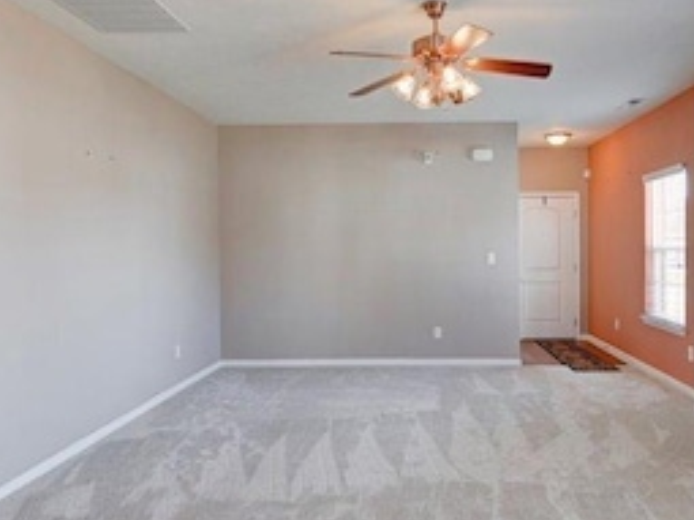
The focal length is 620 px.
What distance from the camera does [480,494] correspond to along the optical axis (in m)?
3.28

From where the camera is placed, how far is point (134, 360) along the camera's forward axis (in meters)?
5.08

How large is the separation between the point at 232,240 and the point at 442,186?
7.77ft

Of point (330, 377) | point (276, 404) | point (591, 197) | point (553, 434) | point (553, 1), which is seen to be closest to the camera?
point (553, 1)

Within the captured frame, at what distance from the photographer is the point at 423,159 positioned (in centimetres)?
666

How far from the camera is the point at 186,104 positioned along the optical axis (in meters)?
5.97

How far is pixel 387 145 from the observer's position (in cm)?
672

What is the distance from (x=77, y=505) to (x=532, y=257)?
6.47 m

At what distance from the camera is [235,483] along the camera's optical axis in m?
3.61

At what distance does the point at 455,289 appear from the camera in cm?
669

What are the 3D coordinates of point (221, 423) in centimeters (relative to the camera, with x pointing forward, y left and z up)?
(485, 89, -122)

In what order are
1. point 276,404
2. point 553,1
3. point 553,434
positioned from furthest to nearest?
point 276,404 → point 553,434 → point 553,1

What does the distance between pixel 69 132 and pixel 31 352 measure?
138 cm

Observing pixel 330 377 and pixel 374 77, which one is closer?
pixel 374 77

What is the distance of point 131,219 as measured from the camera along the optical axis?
5029 millimetres

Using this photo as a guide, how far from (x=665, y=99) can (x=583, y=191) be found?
8.81ft

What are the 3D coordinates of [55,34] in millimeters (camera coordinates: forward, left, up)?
(3966, 1712, 1372)

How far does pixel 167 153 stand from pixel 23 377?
99.3 inches

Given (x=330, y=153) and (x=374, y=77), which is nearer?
(x=374, y=77)

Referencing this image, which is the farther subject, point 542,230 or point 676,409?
point 542,230

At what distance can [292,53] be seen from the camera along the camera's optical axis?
4301mm

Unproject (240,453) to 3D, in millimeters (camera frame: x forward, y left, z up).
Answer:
(4129, 639, -1237)

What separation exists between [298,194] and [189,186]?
1207 millimetres
